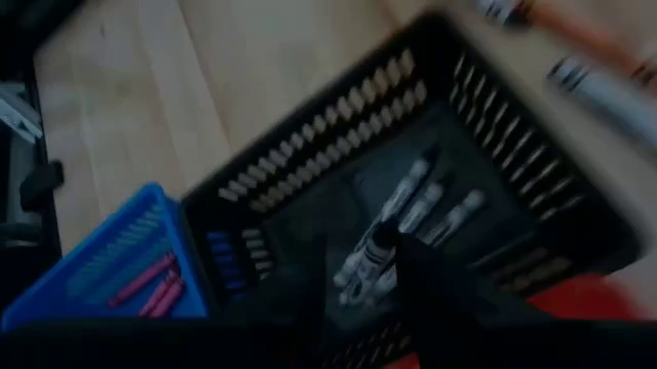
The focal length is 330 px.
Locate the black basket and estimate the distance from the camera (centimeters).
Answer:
(412, 205), 17.1 centimeters

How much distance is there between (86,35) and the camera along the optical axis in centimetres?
33.0

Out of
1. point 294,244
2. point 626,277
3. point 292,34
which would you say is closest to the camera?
point 626,277

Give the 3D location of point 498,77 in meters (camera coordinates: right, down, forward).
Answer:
(0.058, -0.038, 0.117)

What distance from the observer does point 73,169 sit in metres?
0.302

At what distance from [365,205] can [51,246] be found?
11.59 inches

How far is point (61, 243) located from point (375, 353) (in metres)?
0.299

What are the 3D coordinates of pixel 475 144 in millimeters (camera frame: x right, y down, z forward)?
(70, -21, 164)

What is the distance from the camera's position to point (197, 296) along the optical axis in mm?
149

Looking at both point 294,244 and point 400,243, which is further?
point 294,244

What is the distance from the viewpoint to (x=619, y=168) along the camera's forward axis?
0.466 ft

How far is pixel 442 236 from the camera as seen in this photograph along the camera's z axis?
162 millimetres

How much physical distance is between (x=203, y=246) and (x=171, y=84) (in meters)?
0.164

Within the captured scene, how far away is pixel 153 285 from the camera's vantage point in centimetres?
23.6

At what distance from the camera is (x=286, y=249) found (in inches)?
7.80

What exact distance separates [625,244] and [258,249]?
16.2cm

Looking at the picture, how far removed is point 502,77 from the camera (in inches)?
4.56

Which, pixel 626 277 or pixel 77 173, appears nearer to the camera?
pixel 626 277
